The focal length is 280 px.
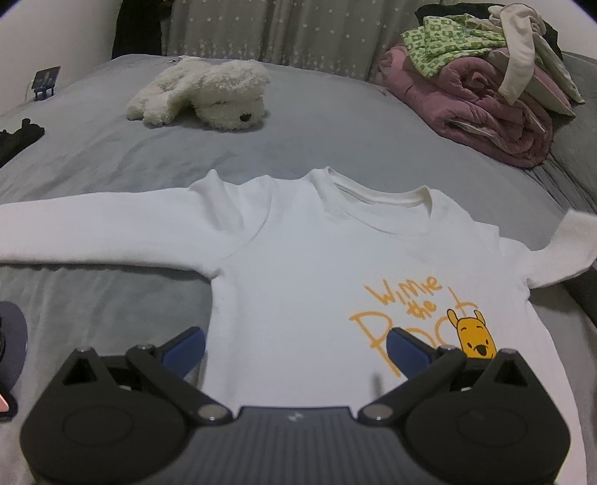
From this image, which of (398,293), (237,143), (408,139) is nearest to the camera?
(398,293)

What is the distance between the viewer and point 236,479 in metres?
0.036

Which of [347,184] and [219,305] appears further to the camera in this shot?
[347,184]

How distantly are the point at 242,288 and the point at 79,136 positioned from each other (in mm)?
437

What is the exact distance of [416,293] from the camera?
0.224 metres

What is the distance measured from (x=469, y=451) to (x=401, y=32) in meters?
2.461

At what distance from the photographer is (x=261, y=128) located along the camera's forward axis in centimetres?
44.8

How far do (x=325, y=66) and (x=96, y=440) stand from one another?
238.7 cm

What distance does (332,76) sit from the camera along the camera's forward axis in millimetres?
1136

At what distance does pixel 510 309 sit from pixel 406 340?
8.17 inches

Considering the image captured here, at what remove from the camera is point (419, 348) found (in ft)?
0.338

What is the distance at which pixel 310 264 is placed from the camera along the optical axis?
228mm

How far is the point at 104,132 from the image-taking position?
0.367 metres

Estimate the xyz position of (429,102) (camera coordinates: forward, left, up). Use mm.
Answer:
(743, -410, 446)

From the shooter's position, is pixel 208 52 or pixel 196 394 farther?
pixel 208 52

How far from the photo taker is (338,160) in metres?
0.401

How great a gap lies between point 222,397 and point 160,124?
0.425 meters

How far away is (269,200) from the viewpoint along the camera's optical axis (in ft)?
0.902

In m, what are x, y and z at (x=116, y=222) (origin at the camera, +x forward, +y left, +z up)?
(0.214, 0.161, 0.021)

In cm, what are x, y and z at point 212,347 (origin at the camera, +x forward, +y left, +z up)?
(15.5, 5.1, -6.2)

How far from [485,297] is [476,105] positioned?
73.2cm

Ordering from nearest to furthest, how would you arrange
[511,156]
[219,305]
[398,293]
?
[219,305] < [398,293] < [511,156]

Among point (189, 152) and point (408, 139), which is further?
point (408, 139)
